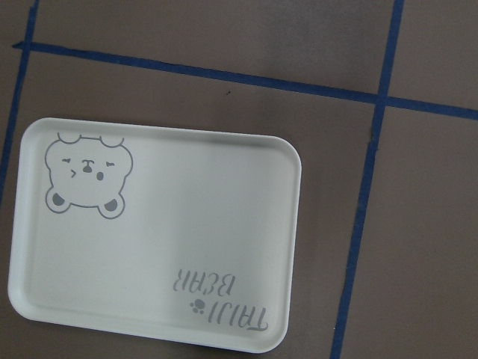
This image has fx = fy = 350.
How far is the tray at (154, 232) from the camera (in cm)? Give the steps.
True size ≈ 31.9 cm
Edges: (14, 221), (293, 247)
Size in the image = √((293 − 14)² + (247 − 221)²) = 280 px
Distance = focal length × true size / size in the image = 350 × 31.9 / 280 = 39.9 cm
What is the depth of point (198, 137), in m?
0.38
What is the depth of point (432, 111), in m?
0.36
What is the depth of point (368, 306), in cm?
35.3
